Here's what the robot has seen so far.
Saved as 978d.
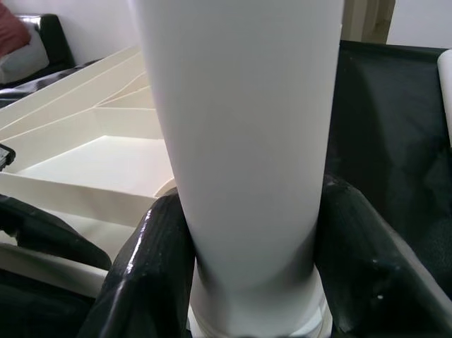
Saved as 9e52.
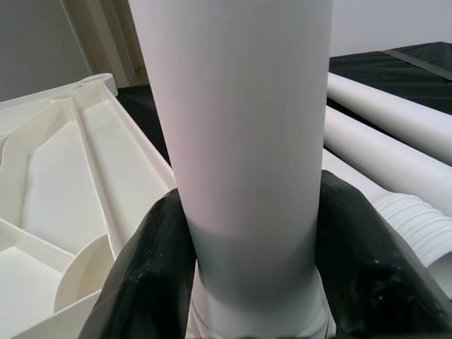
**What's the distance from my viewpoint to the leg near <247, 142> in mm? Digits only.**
55

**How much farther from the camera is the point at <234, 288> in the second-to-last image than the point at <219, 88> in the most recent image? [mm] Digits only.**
21

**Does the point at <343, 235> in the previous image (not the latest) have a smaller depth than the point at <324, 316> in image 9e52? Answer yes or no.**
yes

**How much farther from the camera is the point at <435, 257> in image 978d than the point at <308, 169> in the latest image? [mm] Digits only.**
121

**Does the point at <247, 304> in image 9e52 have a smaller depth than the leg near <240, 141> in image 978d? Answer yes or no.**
no

